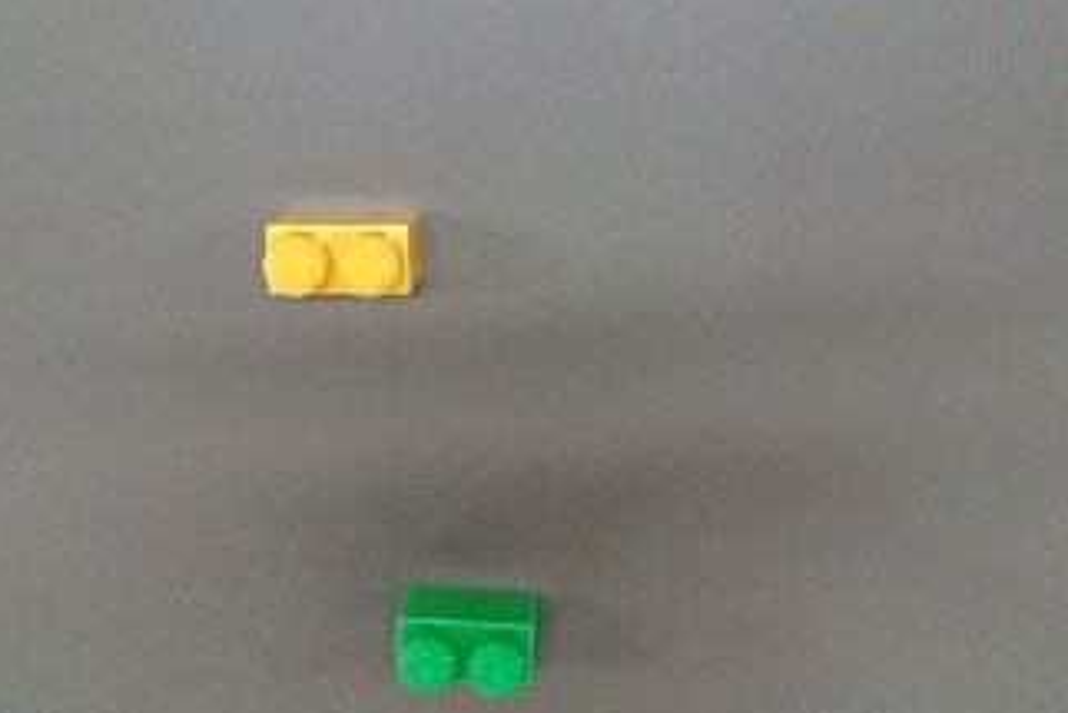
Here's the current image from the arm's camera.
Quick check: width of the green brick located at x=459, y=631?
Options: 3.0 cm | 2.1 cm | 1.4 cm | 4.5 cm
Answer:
4.5 cm
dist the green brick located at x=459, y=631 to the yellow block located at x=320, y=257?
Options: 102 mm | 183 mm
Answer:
183 mm
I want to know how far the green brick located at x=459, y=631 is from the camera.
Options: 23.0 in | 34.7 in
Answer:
23.0 in
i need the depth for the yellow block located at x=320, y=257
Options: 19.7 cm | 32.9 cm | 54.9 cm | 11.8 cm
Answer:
54.9 cm
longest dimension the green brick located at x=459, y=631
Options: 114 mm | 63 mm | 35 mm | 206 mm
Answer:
63 mm
